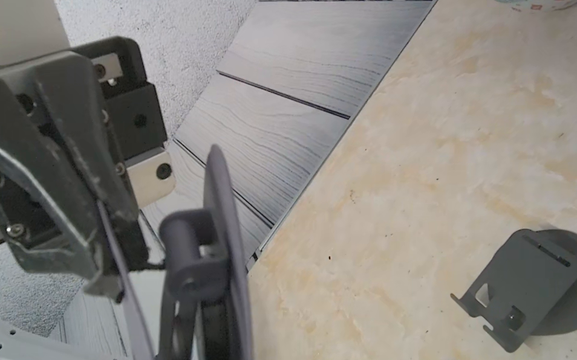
From this vantage point, how far off is point (390, 39)? (Unit: centimetres) Answer in JSON. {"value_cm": 63}
For this image, is point (285, 238) less than 100 cm away from the camera? Answer in JSON. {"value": true}
What's the camera's distance to point (571, 19)? (Unit: centimetres) Answer in JSON. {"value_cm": 40}
is point (449, 299) more distant from the lens than point (208, 8)
Answer in JSON. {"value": false}
